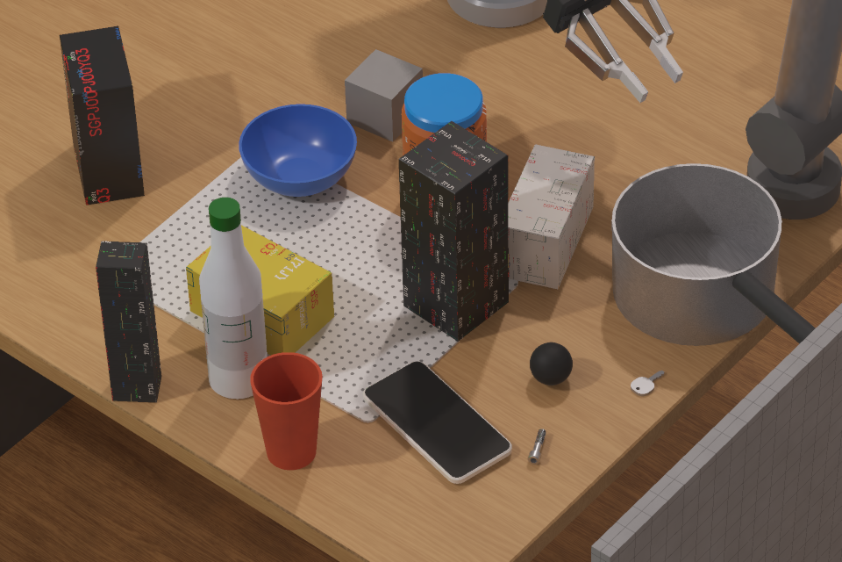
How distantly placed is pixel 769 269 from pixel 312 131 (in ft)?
1.769

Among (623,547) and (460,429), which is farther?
(460,429)

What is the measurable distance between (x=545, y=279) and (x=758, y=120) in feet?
0.899

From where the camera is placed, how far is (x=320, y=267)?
10.757 feet

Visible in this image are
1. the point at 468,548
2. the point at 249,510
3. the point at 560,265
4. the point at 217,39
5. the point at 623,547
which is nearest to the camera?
the point at 623,547

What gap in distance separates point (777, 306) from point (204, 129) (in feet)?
2.328

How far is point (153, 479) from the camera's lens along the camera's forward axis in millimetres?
4325

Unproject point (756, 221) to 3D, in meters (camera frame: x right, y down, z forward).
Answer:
(0.343, -0.061, 3.340)

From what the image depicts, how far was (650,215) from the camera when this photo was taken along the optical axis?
11.037 ft

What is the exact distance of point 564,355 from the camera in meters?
3.224

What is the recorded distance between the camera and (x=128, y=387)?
3.228 m

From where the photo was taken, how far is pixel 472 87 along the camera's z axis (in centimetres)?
335.5

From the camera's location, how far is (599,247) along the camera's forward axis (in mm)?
3388

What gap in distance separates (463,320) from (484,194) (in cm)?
15.4

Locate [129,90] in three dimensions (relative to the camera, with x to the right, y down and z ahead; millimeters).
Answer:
(-299, -195, 3353)

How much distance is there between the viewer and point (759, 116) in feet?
10.987

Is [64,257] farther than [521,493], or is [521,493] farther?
[64,257]
